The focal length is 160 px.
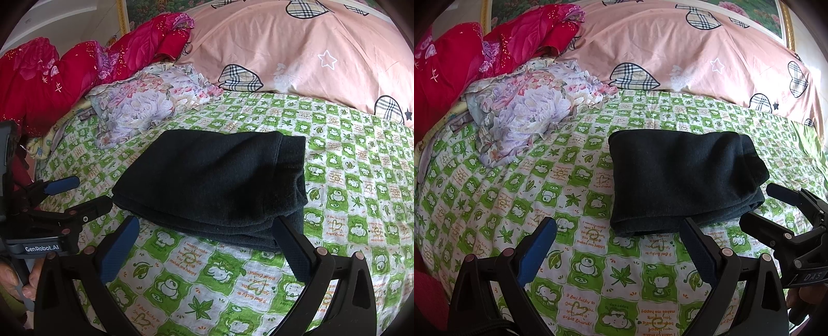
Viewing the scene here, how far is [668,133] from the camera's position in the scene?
22.4 cm

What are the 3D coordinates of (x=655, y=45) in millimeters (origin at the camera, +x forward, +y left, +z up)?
(396, -125, 429)

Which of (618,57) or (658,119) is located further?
(618,57)

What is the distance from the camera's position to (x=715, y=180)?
0.173 meters

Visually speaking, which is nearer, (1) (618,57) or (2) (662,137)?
(2) (662,137)

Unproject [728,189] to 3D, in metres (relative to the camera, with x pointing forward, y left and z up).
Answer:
(0.170, -0.144, -0.020)

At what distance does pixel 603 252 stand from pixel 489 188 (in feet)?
0.776

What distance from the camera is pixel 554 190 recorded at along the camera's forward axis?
0.786 feet

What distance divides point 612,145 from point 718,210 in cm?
17.0

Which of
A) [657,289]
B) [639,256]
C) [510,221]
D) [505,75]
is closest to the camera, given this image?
[657,289]

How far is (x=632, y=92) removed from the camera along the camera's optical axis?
49.9cm

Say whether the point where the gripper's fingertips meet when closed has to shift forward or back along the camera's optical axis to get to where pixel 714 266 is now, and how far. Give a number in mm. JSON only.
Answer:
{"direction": "back", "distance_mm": 71}

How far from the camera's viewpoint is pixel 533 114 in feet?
1.071

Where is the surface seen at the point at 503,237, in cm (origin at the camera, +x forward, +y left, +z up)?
(16.4, 15.5, -8.7)

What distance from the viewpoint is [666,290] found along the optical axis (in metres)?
0.128

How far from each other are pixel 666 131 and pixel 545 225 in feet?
0.673

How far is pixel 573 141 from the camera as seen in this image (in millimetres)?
324

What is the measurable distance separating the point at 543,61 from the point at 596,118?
349mm

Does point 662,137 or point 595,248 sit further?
point 662,137

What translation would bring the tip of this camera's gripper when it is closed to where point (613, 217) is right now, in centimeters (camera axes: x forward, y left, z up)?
(2.5, 0.3, -0.9)

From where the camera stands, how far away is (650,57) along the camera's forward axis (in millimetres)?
425

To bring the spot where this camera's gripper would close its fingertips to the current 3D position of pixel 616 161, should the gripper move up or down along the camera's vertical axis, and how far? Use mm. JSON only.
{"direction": "up", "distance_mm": 51}

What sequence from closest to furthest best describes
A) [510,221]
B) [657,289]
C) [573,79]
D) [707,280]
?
[707,280] → [657,289] → [510,221] → [573,79]

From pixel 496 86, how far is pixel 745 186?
523mm

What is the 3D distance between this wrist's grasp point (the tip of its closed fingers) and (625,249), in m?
0.066

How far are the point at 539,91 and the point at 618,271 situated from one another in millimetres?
426

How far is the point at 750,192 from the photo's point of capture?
0.162 m
